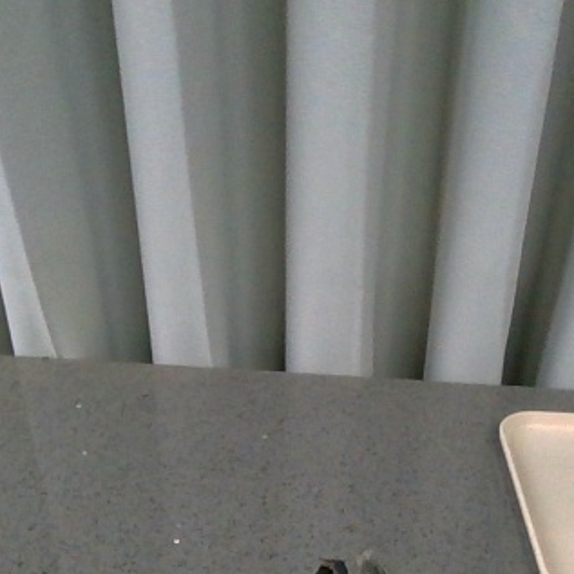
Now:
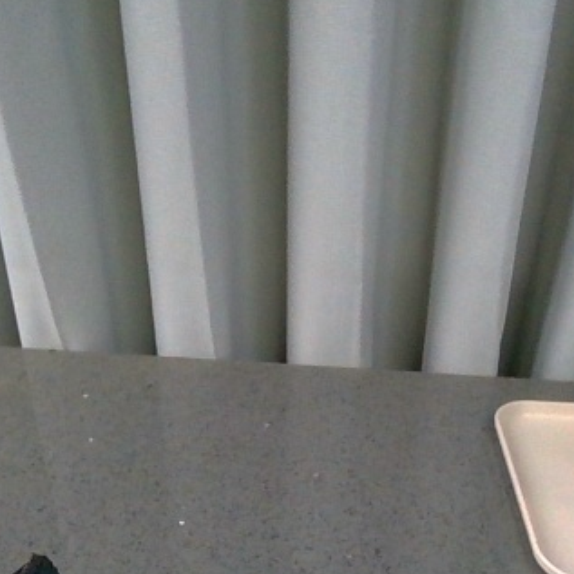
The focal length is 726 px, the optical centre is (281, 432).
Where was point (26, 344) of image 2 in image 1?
[18, 352]
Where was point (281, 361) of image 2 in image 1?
[280, 369]
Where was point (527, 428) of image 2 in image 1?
[533, 440]
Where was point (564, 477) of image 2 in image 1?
[571, 491]
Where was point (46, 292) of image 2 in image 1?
[38, 299]
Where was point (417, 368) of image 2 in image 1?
[419, 376]
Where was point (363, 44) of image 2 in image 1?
[363, 44]
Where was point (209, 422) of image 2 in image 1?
[205, 434]
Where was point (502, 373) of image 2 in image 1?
[507, 381]
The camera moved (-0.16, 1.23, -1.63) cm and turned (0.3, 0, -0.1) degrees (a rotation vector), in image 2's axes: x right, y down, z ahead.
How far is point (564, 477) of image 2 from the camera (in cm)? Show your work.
Same point in image 1: (571, 491)
Lens distortion: small
With the camera's turn undone = (571, 491) rotated by (-0.3, 0, 0.1) degrees = (571, 495)
Disparity in y = 495 − 477 = 18 px
Pixels from centre = 495 − 432 = 63 px
Depth = (focal length × move down − pixels from centre × move ahead) / disparity = (726 × 1.23 − 63 × (-1.63)) / 18 = (892.98 − (-102.69)) / 18 = 995.67 / 18 = 55.3 cm
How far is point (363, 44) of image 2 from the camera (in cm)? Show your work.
Same point in image 1: (363, 44)
Lens distortion: small
With the camera's turn undone = (363, 44) rotated by (-0.3, 0, 0.1) degrees = (363, 49)
Disparity in y = 49 − 44 = 5 px, too small to triangulate
Estimated depth ≈ 54.1 cm
